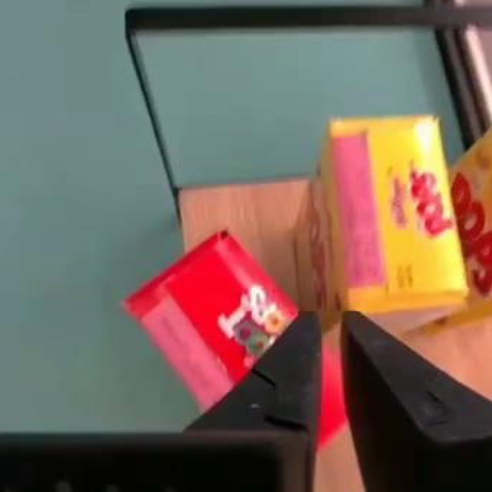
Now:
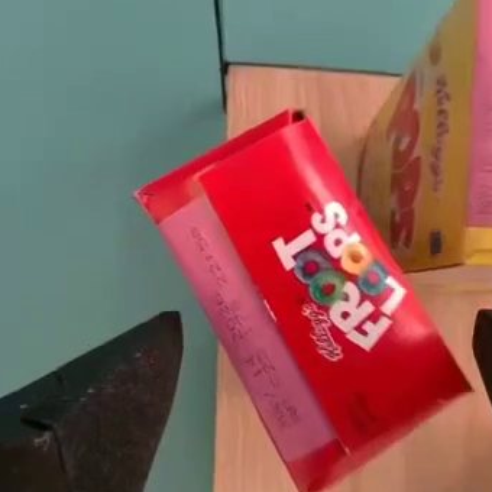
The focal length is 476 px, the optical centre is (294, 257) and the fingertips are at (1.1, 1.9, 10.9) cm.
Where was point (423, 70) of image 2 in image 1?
[315, 182]
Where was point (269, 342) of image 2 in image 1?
[224, 386]
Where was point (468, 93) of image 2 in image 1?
[336, 200]
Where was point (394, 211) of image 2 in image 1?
[316, 282]
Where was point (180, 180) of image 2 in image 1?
[151, 288]
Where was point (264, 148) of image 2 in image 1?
[204, 259]
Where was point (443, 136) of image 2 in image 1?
[331, 228]
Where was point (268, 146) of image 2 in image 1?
[207, 258]
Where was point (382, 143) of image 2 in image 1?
[304, 232]
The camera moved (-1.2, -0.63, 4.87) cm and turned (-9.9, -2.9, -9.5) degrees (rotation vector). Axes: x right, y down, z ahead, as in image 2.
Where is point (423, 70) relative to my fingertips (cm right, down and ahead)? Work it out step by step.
In image 1: (315, 182)
Lens distortion: small
With the camera's turn undone = (315, 182) rotated by (9.9, 2.9, 9.5) degrees = (360, 101)
Shift in x = 360 - 423 = -63 px
Pixels from centre = 360 - 294 = 66 px
Depth = (focal length · move right - pixels from centre · move ahead) / shift = (476 · (-1.2) - 66 · 4.87) / (-63) = (-571.2 - 321.42) / (-63) = -892.62 / (-63) = 14.2 cm
Right of the camera = (x - centre x) · depth / focal length = (423 - 294) · 14.2 / 476 = 3.8 cm
Down from the camera = (y - centre y) · depth / focal length = (70 - 257) · 14.2 / 476 = -5.6 cm
From the fingertips = (right, down, depth) - fingertips = (3.8, -5.6, 14.2) - (1.1, 1.9, 10.9) = (2.7, -7.5, 3.3) cm
Between the fingers? no
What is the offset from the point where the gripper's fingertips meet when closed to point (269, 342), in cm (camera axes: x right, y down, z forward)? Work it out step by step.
In image 1: (224, 386)
Lens distortion: small
With the camera's turn undone = (224, 386) rotated by (9.9, 2.9, 9.5) degrees = (237, 290)
Shift in y = 290 - 342 = -52 px
Pixels from centre = 290 - 257 = 33 px
Depth = (focal length · move down - pixels from centre · move ahead) / shift = (476 · (-0.63) - 33 · 4.87) / (-52) = (-299.88 - 160.71) / (-52) = -460.59 / (-52) = 8.9 cm
Right of the camera = (x - centre x) · depth / focal length = (269 - 294) · 8.9 / 476 = -0.5 cm
Down from the camera = (y - centre y) · depth / focal length = (342 - 257) · 8.9 / 476 = 1.6 cm
From the fingertips = (right, down, depth) - fingertips = (-0.5, 1.6, 8.9) - (1.1, 1.9, 10.9) = (-1.6, -0.3, -2.0) cm
Between the fingers? yes
